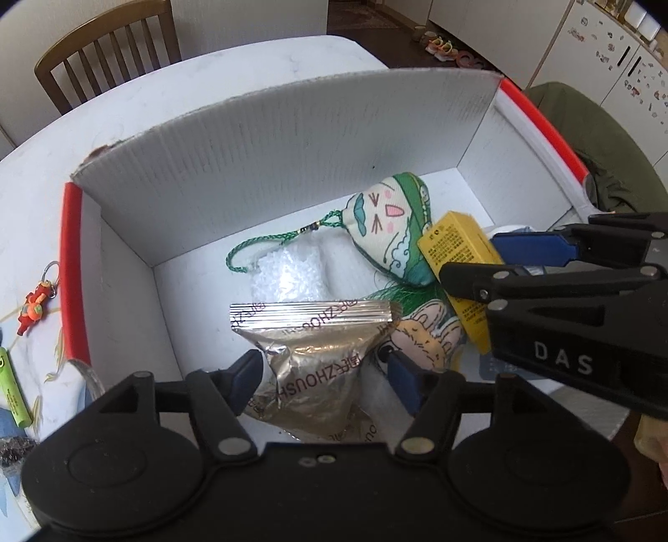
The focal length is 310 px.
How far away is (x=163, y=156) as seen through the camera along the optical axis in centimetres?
13.2

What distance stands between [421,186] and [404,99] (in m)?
0.06

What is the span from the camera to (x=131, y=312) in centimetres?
14.4

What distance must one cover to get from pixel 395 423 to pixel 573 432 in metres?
0.14

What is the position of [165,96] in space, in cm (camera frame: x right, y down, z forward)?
(-19.4, -22.3, 28.3)

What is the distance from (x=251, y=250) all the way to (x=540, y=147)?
0.21 meters

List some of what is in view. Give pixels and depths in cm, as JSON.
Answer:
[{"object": "foil packet", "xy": [311, 355], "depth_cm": 14.7}, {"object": "white box", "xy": [125, 300], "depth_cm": 14.3}, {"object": "yellow carton", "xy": [457, 250], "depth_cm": 16.2}, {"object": "green plush charm", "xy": [393, 229], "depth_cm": 18.4}]

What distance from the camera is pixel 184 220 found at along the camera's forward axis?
0.18 m

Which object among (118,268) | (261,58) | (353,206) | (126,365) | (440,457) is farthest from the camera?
(261,58)

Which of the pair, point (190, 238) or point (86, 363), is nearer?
point (86, 363)

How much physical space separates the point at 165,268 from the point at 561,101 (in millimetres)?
655

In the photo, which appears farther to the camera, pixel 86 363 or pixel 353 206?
pixel 353 206

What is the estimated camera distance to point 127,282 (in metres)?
0.15

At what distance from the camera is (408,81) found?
0.15m

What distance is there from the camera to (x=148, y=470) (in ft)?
0.15

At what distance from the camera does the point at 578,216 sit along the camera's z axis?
0.15 meters

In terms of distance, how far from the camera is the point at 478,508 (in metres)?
0.04

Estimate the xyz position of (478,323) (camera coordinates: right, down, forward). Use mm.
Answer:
(80, 21, 151)
